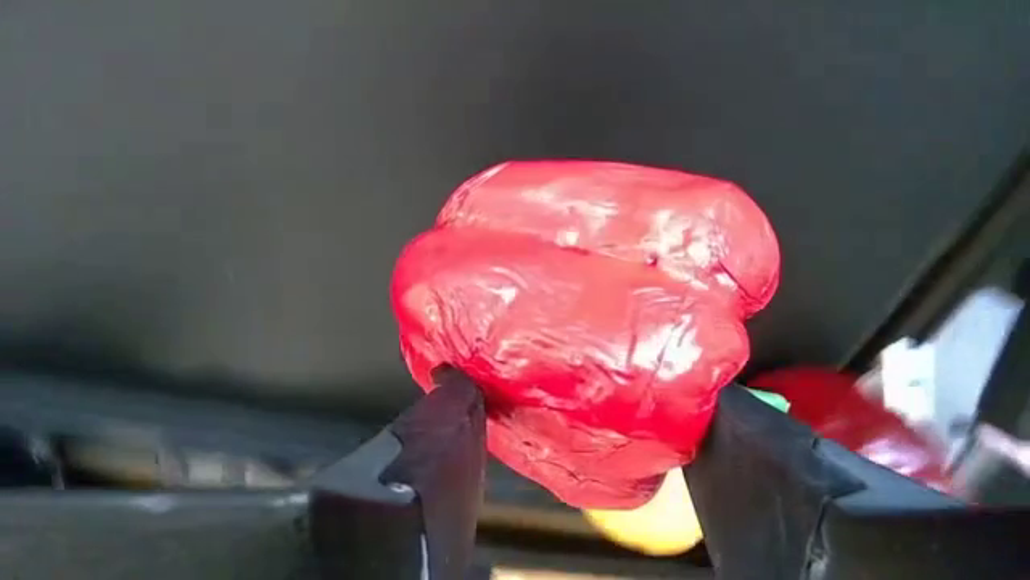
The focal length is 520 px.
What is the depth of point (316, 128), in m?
0.155
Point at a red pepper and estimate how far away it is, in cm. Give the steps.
Pixel: (588, 274)
Opposite edges: (436, 225), (723, 384)
Apparent size = √((723 − 436)² + (384 − 225)²) = 328 px
Actual size ≈ 6.2 cm
Distance from the camera = focal length × actual size / apparent size = 520 × 6.2 / 328 = 9.8 cm
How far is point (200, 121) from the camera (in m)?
0.150
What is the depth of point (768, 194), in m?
0.180
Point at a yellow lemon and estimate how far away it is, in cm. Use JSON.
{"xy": [655, 529], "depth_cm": 20.0}
